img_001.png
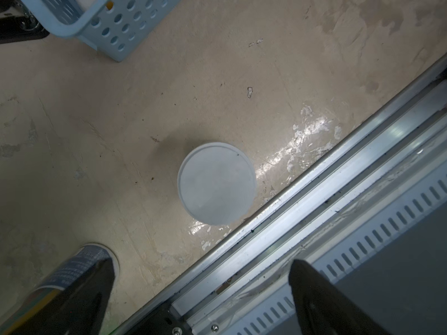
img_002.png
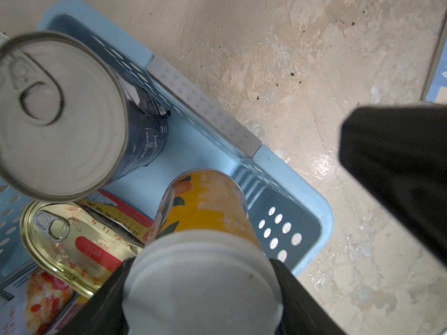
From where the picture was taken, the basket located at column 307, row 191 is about 10.8 centimeters away.
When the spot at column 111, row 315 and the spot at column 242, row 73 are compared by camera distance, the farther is the spot at column 242, row 73.
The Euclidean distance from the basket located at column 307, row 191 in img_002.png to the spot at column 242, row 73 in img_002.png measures 12.2 centimeters.
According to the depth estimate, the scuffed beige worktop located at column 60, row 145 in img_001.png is 20.5 centimeters from the camera.
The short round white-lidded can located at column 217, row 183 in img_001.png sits 15.0 centimeters from the camera.
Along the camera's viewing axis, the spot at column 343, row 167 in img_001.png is 23.4 centimeters out.
